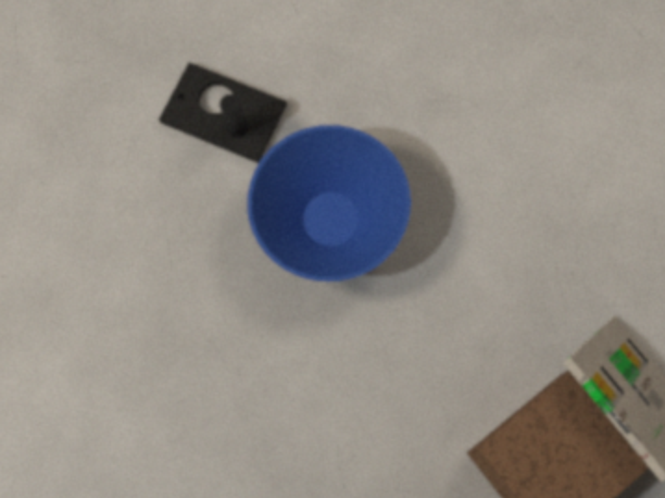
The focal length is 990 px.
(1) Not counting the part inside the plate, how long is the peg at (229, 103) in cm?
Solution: Approx. 5 cm.
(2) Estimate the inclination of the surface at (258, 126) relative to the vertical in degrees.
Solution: Approx. 88 degrees.
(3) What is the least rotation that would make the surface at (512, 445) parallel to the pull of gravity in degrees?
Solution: Approx. 90 degrees.
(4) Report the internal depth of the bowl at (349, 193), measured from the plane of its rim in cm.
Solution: Approx. 4 cm.
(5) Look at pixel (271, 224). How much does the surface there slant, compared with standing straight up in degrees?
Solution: Approx. 36 degrees.
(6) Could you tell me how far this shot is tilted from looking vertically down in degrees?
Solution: Approx. 14 degrees.
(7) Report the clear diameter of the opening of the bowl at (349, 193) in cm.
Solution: Approx. 11 cm.
